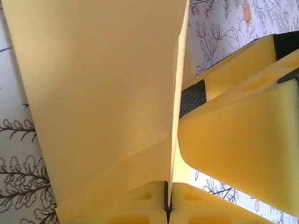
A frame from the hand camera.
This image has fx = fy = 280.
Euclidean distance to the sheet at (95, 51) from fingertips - 0.058 meters
